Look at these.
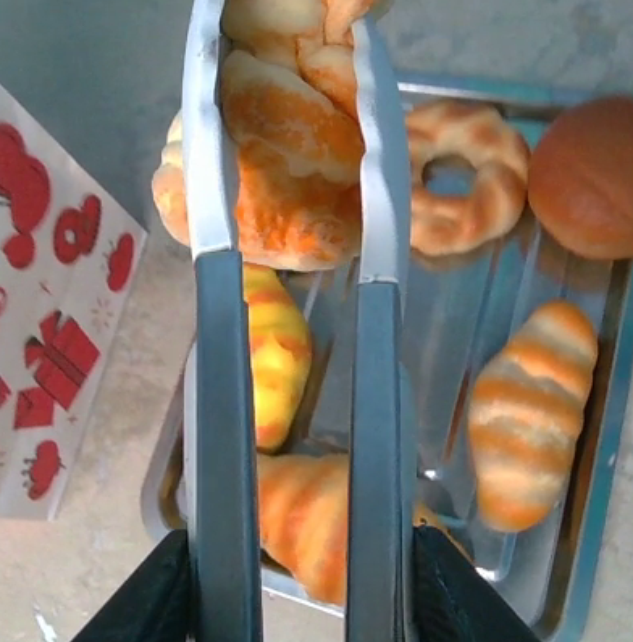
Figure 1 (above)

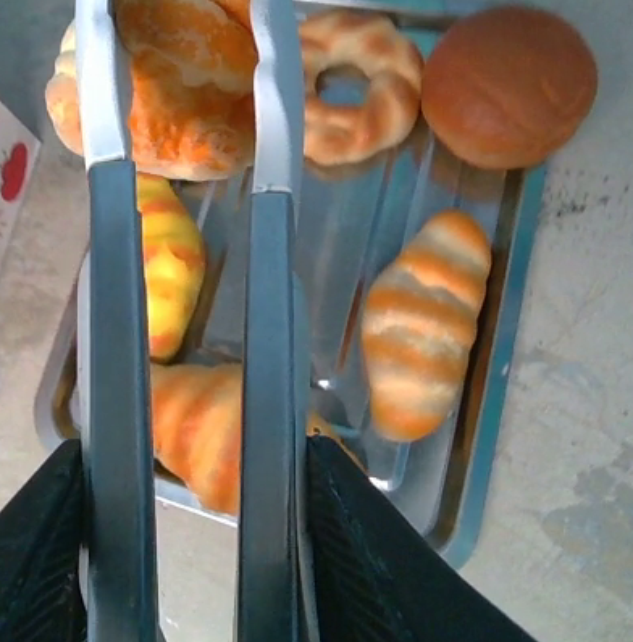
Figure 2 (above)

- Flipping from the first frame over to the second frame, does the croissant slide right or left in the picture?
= left
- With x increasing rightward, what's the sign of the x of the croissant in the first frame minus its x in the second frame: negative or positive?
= positive
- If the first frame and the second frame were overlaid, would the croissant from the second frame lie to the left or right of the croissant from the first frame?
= left
